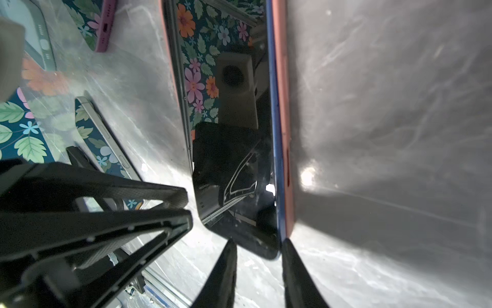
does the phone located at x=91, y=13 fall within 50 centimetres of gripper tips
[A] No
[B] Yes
[B]
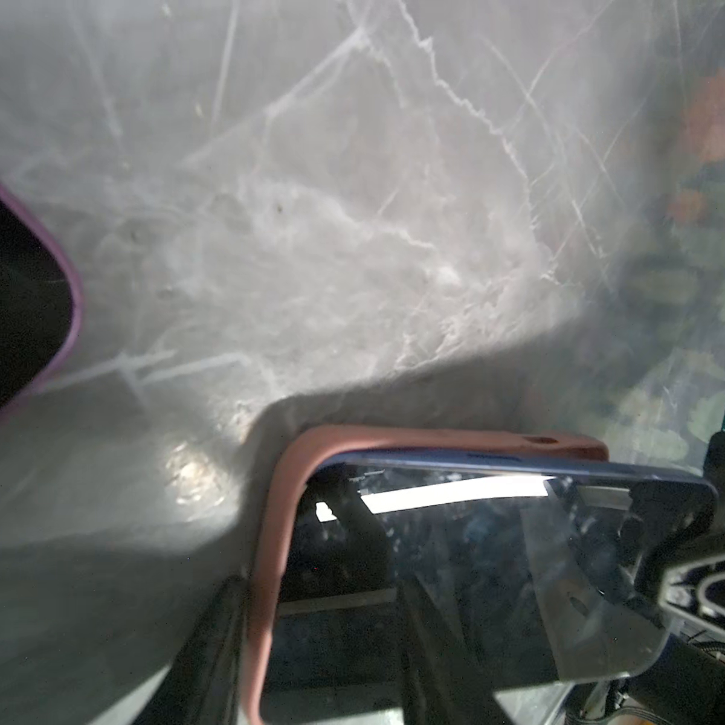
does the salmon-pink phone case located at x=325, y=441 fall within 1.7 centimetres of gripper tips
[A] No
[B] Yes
[A]
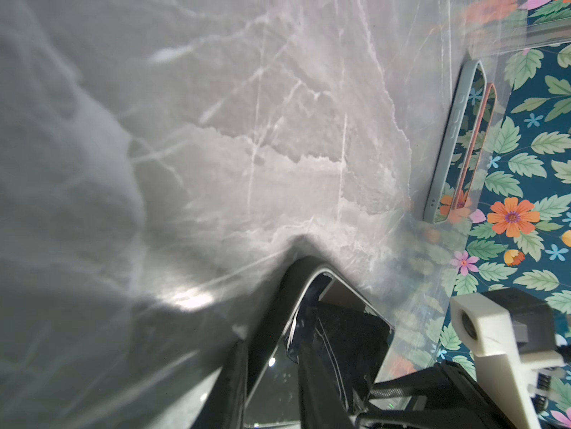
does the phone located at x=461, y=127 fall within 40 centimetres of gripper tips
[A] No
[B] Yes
[B]
